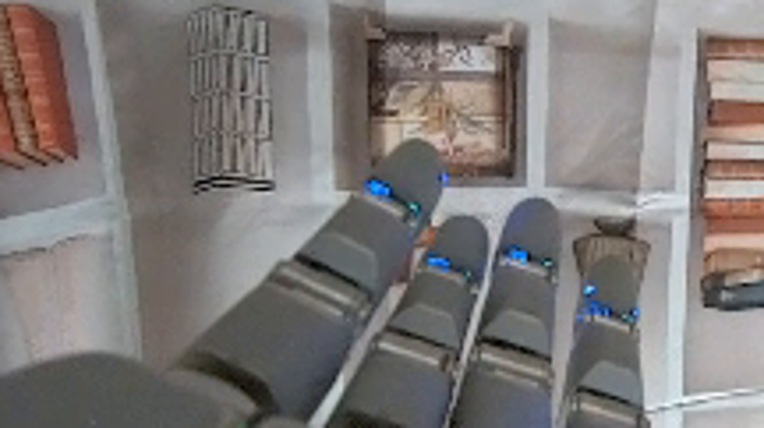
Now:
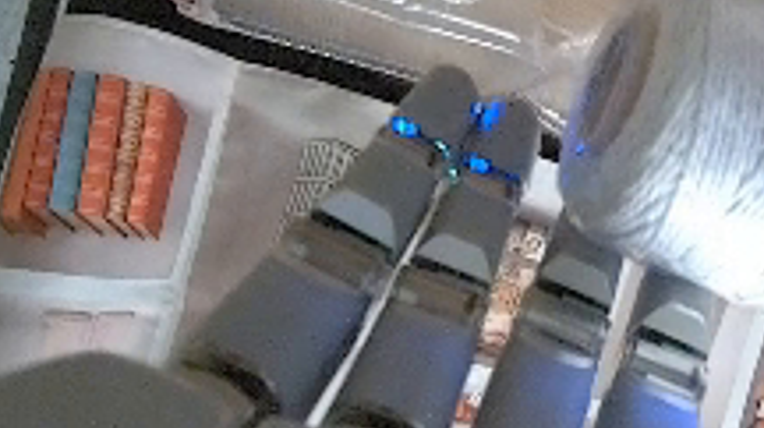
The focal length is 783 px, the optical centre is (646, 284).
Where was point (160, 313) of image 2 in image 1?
[111, 228]
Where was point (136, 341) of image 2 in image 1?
[98, 261]
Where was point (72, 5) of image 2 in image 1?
out of view
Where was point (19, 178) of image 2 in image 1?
out of view
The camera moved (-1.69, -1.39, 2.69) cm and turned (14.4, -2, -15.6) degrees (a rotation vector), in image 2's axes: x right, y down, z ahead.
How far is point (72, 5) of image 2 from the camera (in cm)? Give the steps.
In image 1: out of view, so can't triangulate
Depth by eye ≈ 63.4 cm
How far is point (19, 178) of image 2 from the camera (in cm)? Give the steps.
In image 1: out of view, so can't triangulate
Depth by eye ≈ 56.9 cm
